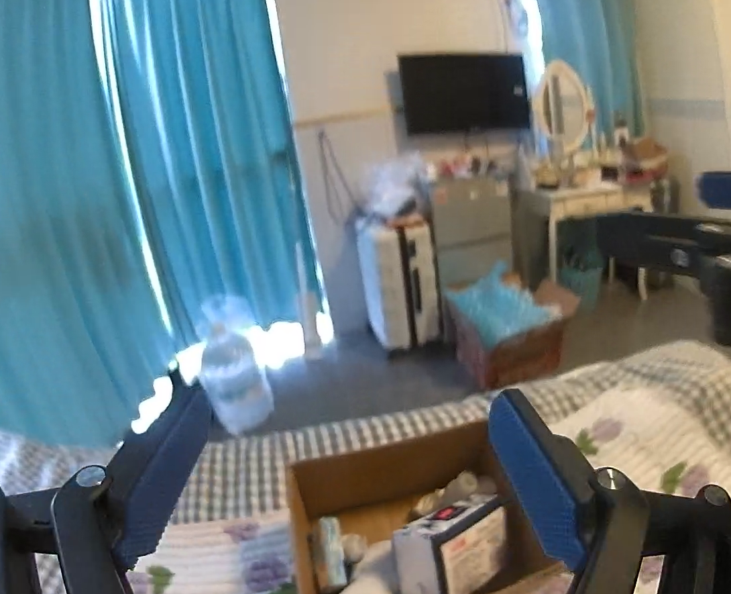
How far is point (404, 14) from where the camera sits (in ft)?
5.70

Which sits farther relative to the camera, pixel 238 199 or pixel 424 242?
pixel 238 199

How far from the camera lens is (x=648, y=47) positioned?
1.79 meters

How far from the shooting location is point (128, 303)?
1687 millimetres

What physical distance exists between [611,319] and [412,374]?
112.2 centimetres

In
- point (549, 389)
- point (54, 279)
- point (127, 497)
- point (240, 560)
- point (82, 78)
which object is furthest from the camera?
point (82, 78)

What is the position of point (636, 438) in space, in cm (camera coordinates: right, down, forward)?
(35.3, 18.5, 43.2)

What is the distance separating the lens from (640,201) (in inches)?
72.60

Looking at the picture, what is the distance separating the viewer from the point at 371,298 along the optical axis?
2.03 metres

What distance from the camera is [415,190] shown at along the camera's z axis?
5.873ft

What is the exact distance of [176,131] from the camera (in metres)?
1.83

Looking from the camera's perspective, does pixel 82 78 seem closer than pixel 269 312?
Yes

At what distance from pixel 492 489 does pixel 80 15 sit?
2.30 metres

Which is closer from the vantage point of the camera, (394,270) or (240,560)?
(240,560)

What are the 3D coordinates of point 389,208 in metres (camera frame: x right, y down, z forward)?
(0.107, -0.382, 1.766)

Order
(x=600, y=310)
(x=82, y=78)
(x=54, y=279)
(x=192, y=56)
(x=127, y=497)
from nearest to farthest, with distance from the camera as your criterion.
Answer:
(x=127, y=497) < (x=54, y=279) < (x=82, y=78) < (x=192, y=56) < (x=600, y=310)

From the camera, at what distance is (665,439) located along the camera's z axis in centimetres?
40.6

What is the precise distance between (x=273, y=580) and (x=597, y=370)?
0.59 meters

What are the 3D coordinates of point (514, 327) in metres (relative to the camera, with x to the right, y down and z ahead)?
(0.558, 0.115, 1.481)

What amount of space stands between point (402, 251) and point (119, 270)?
127.9 centimetres

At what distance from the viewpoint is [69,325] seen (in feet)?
3.93

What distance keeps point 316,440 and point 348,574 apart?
0.797 feet

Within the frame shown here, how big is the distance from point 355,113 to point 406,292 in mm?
918
